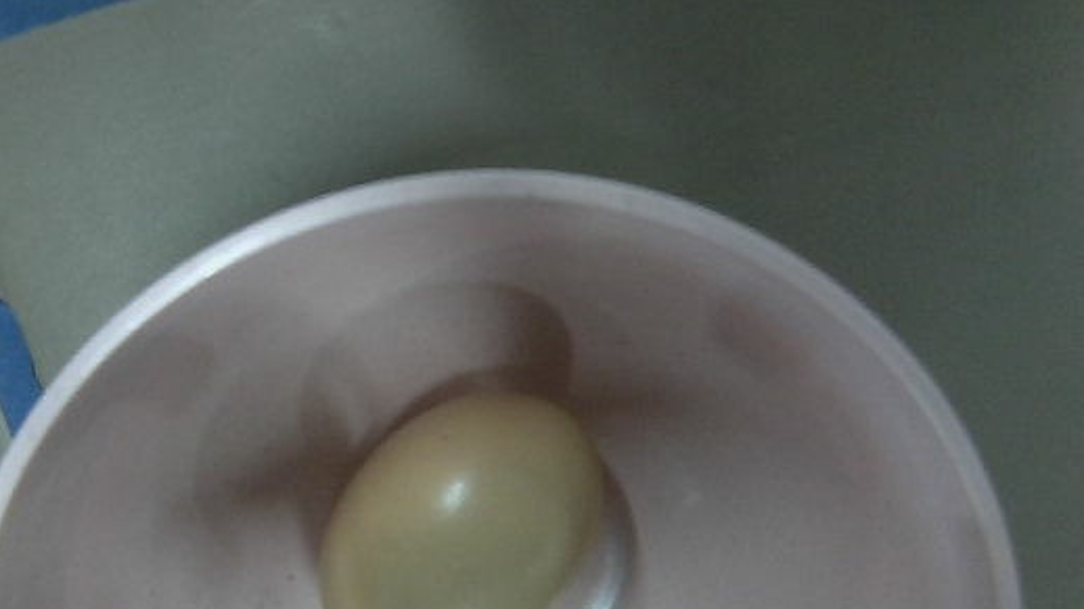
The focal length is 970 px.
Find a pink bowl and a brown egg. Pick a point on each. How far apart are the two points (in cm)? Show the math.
Pink bowl: pixel (107, 444), depth ≈ 14.3 cm
Brown egg: pixel (461, 532), depth ≈ 16.3 cm
Difference across the image ≈ 5.4 cm
Depth difference = 16.3 − 14.3 = 2.0 cm
Straight-line distance = √(difference across the image² + depth difference²) = √(5.4² + 2.0²) = 5.8 cm
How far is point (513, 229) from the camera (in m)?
0.136
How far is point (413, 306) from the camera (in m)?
0.168
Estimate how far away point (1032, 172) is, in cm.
19.2
